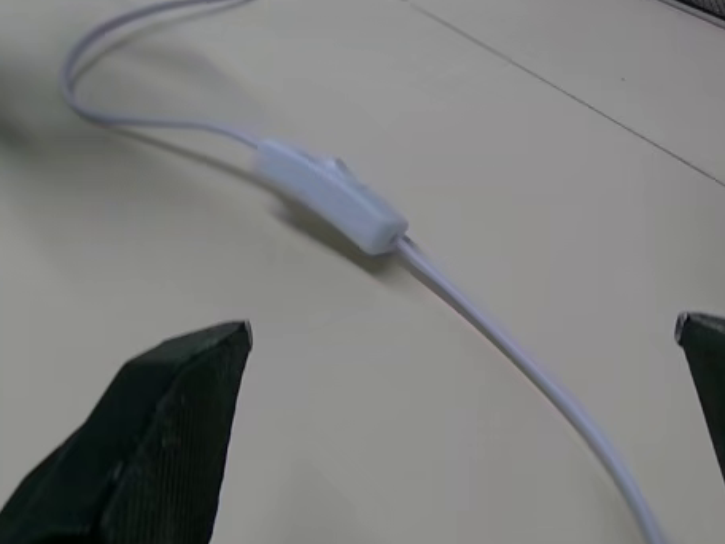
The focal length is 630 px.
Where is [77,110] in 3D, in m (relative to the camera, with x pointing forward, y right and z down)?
(0.280, -0.124, -0.070)

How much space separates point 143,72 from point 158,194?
0.10 metres

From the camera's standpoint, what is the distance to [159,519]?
68mm

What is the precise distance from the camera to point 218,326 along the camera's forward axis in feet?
0.33

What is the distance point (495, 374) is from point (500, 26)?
263mm

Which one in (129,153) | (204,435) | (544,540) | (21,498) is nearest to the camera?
(21,498)

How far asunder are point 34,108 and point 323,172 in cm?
14.9

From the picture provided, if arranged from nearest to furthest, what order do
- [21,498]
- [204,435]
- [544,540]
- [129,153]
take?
[21,498] → [204,435] → [544,540] → [129,153]

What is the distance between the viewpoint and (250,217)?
9.34 inches

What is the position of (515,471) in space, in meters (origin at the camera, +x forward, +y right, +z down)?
(0.164, 0.041, 0.053)

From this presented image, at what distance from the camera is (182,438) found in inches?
2.93

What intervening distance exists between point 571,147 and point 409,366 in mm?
152

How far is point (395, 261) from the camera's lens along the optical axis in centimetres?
22.3

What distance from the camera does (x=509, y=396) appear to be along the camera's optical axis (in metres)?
0.18

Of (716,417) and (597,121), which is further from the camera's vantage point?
(597,121)

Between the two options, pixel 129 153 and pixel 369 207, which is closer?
pixel 369 207

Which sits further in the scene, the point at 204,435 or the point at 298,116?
the point at 298,116

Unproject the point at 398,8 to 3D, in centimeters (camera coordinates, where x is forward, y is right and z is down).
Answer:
(38.6, 2.3, -16.2)

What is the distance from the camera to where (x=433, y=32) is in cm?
36.4

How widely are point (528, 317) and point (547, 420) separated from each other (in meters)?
0.04

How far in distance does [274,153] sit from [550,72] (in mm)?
185

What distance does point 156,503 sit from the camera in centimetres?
6.7

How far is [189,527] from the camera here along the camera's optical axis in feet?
0.25
